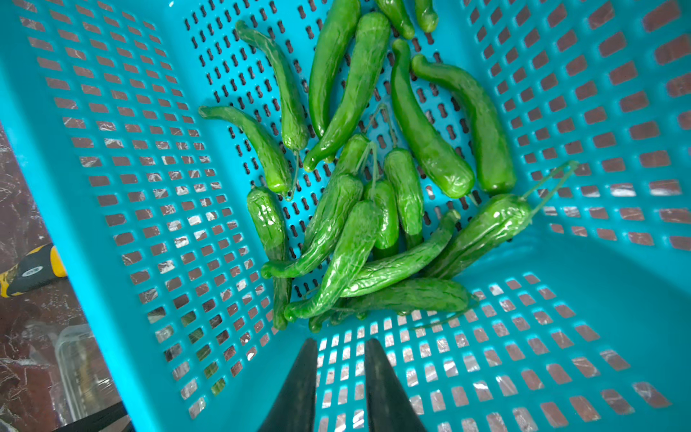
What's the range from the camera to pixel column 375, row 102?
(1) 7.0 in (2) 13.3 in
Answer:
1
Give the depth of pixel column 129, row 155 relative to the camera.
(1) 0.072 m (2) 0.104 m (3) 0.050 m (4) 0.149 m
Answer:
4
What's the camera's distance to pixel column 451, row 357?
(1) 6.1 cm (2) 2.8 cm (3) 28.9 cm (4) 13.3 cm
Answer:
4
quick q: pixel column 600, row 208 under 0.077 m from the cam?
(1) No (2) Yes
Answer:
1
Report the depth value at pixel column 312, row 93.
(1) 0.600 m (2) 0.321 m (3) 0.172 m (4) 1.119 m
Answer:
3
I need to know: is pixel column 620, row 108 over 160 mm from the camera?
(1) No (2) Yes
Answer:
1
